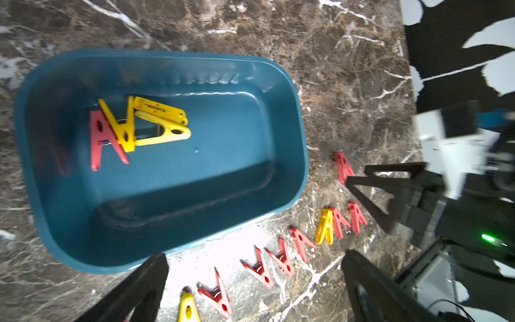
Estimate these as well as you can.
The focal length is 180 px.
Compute the left/right, up/down and forward/back components of the move to the red clothespin near (x=102, y=133), in the hand frame. Report lengths in mm. Return JSON. Count right and up and forward as positive.
Answer:
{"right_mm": -151, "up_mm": 25, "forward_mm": 110}
In this wrist-cam shot, is the yellow clothespin near (x=324, y=231) right of the fingers? Return JSON.
Answer:
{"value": true}
Distance the end effector must still advance to draw level with the yellow clothespin near (x=324, y=231) in mm? Return JSON.
Answer:
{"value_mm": 158}
